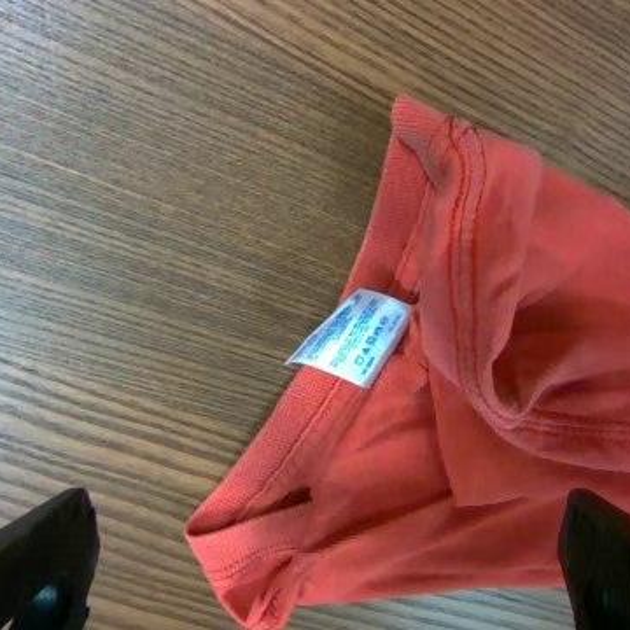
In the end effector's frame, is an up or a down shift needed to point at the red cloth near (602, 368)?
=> down
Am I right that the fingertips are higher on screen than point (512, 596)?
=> yes
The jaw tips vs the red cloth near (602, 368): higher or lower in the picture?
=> lower
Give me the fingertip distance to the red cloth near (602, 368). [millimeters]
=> 144
